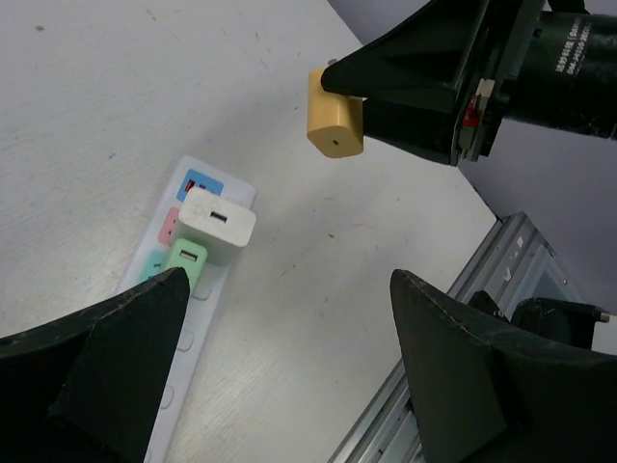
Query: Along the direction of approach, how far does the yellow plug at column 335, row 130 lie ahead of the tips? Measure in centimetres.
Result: 10.7 centimetres
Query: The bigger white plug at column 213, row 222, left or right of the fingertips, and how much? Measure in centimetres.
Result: left by 5.9 centimetres
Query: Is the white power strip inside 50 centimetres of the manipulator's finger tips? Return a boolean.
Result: true
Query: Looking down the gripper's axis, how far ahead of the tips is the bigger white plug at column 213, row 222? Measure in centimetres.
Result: 10.0 centimetres
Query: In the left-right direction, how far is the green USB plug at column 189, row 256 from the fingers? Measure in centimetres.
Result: left by 7.5 centimetres
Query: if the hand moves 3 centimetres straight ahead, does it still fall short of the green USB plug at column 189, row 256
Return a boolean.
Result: true
